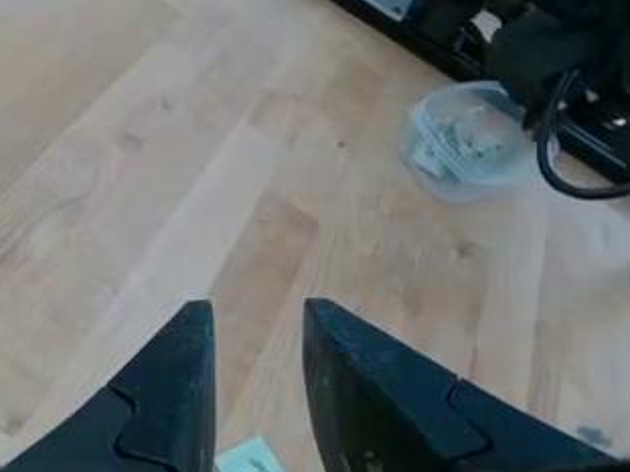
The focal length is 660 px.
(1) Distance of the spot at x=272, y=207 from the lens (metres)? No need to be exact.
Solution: 0.49
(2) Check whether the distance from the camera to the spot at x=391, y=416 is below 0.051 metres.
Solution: no
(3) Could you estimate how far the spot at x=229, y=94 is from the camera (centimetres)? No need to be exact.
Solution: 53
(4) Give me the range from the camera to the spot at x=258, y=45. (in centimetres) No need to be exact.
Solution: 58
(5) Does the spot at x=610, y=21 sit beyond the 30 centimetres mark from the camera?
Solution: yes
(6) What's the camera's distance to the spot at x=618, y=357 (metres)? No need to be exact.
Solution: 0.58
